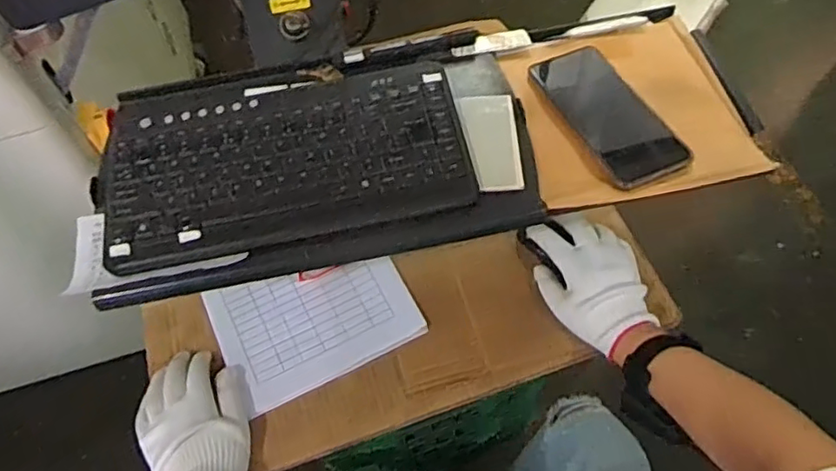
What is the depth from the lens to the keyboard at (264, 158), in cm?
55.2
